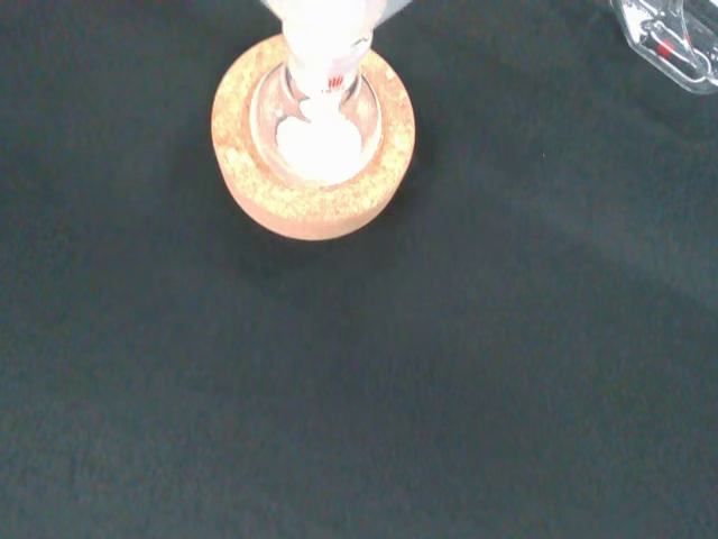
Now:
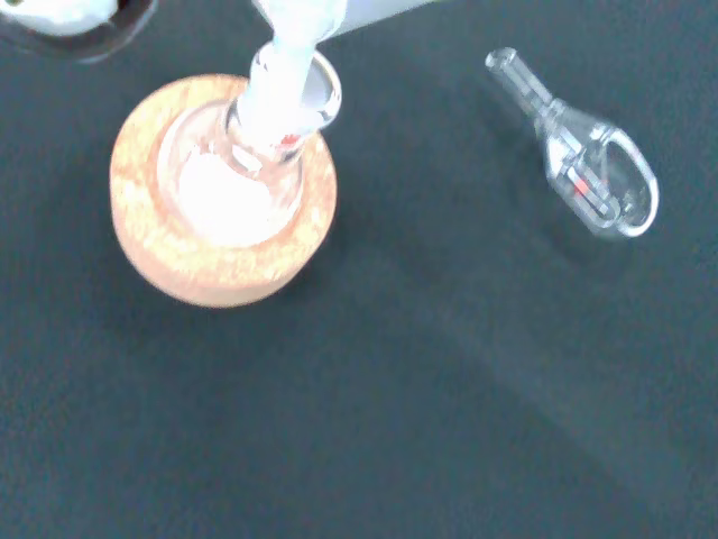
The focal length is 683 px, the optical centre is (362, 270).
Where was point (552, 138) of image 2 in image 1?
[627, 4]
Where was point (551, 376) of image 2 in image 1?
[660, 243]
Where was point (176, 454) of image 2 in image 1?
[322, 370]
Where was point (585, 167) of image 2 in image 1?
[665, 28]
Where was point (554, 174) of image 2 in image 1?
[636, 40]
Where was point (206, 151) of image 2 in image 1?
[288, 106]
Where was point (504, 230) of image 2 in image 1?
[590, 110]
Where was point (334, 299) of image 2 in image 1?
[432, 212]
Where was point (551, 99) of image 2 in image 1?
out of view
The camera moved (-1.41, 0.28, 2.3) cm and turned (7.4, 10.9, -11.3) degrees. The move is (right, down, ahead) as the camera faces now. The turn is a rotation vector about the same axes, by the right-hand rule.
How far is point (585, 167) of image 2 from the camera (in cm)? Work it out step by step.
In image 1: (665, 28)
Lens distortion: small
Corrected for the turn = (665, 28) rotated by (-7.4, -10.9, 11.3) degrees = (543, 181)
Disparity in x = 543 - 585 = -42 px
Pixels from centre = 543 - 362 = 181 px
Depth = (focal length * move right - pixels from centre * move ahead) / disparity = (683 * (-1.41) - 181 * 2.3) / (-42) = (-963.03 - 416.3) / (-42) = -1379.33 / (-42) = 32.8 cm
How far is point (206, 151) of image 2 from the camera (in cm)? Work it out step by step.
In image 1: (288, 106)
Lens distortion: small
Corrected for the turn = (288, 106) rotated by (-7.4, -10.9, 11.3) degrees = (182, 168)
Disparity in x = 182 - 206 = -24 px
Pixels from centre = 182 - 362 = -180 px
Depth = (focal length * move right - pixels from centre * move ahead) / disparity = (683 * (-1.41) - (-180) * 2.3) / (-24) = (-963.03 - (-414)) / (-24) = -549.03 / (-24) = 22.9 cm
